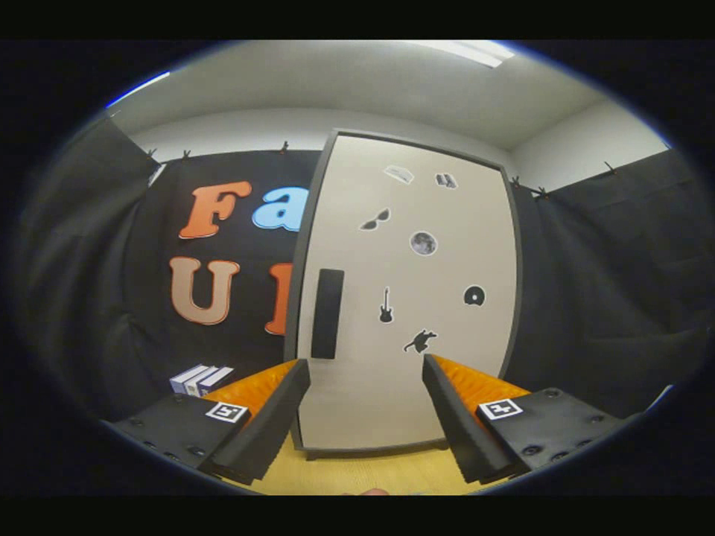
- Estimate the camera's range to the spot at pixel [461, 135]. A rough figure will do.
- 2.18 m
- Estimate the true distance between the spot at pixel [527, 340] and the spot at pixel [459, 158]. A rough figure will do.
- 1.09 m
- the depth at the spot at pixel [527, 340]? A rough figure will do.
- 0.98 m
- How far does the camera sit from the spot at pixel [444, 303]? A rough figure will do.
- 0.38 m
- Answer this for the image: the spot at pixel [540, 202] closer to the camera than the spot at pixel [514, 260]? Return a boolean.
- false
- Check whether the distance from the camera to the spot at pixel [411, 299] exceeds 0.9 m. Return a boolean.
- false
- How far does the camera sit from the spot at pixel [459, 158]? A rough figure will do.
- 0.46 m
